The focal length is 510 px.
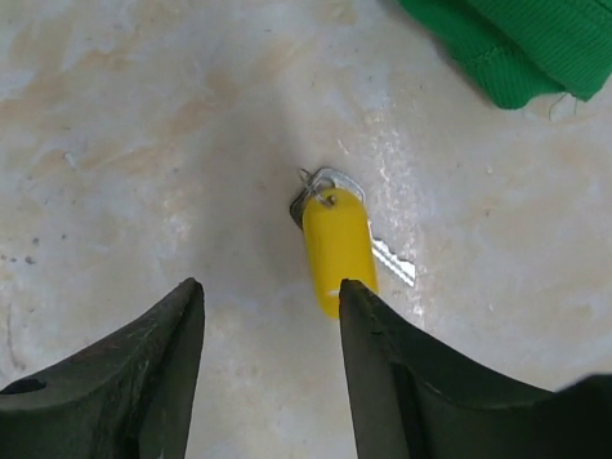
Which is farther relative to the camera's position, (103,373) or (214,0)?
(214,0)

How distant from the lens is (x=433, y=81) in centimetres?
17.0

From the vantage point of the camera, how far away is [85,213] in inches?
6.78

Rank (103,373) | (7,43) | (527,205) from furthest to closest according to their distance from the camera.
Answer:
(527,205) > (7,43) > (103,373)

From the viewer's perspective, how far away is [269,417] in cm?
19.2

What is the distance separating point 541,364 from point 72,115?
19.2 centimetres

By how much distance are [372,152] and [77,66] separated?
0.10 meters

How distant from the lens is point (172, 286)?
0.18m

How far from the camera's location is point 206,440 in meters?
0.19

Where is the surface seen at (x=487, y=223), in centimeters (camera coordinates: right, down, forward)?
(6.5, -0.2, 18.2)

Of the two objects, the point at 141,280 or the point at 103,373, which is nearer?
the point at 103,373

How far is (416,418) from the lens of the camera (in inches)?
2.86

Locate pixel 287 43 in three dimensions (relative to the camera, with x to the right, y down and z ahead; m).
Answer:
(-0.006, -0.061, 0.165)

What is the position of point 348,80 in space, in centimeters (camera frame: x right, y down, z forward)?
(1.4, -5.0, 16.8)

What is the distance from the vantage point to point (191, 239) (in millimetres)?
176

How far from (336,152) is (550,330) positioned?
0.10 m

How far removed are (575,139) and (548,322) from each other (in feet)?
0.22

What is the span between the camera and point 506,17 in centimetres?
13.8

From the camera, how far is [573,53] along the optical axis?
0.461ft

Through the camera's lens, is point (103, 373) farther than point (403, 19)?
No

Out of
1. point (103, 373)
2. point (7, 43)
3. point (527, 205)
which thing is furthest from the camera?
point (527, 205)

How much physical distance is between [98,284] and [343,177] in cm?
9.5

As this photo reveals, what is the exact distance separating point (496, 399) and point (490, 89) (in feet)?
0.40
